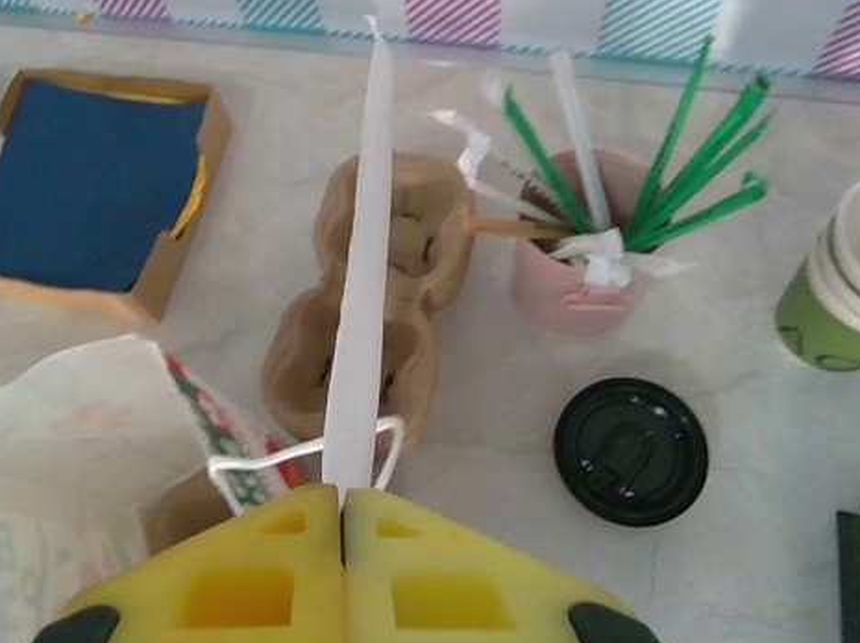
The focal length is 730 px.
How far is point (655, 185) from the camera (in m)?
0.45
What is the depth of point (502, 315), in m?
0.55
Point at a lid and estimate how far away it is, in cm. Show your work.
Location: (627, 444)
Edges: (555, 452), (707, 452)
Size in pixels = 707 - 555 = 152 px
Physical size ≈ 8.9 cm
Depth = focal length · physical size / size in pixels = 730 · 8.9 / 152 = 42.7 cm
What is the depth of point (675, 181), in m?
0.43
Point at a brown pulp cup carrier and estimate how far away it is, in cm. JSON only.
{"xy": [431, 246], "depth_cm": 52.7}
